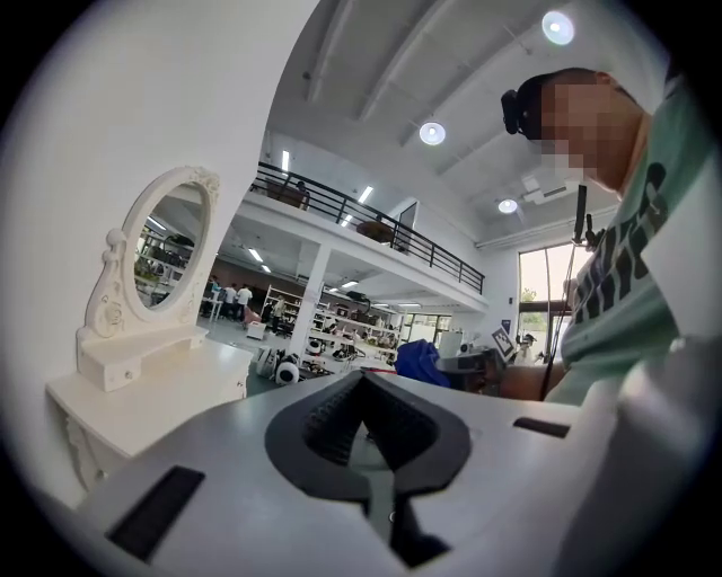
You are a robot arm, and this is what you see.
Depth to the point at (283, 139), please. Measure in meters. 3.425 meters
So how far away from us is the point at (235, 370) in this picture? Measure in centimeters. 72.2 centimeters
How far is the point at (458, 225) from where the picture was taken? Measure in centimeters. 467.6 centimeters
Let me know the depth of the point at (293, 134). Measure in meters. 3.284 meters
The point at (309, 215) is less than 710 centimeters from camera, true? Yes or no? yes
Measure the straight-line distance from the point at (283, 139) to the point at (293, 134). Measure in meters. 0.373 meters
